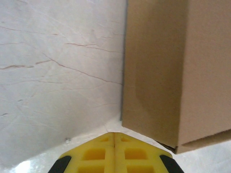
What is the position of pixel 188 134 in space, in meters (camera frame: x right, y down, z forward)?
(0.047, 0.030, 0.088)

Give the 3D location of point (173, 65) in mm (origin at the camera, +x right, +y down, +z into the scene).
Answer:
(36, -13, 84)

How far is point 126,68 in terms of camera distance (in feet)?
0.385

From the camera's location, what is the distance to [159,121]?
0.094m

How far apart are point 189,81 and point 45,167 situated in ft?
0.376

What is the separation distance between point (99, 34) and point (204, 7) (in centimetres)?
6.9

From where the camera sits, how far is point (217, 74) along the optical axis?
9.3cm

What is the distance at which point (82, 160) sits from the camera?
6.2 cm

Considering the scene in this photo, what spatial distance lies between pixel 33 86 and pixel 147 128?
0.084 m

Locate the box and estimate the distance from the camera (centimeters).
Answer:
(169, 68), 8.6 centimeters

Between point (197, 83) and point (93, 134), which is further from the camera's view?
point (93, 134)

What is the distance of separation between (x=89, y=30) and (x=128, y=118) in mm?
76

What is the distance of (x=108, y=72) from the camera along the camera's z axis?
0.382 feet

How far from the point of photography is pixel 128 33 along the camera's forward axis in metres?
0.114

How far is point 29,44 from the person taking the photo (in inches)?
3.51

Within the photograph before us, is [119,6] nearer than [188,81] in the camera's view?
No

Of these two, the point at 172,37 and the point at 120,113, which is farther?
the point at 120,113

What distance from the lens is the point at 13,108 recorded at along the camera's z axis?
0.089 m
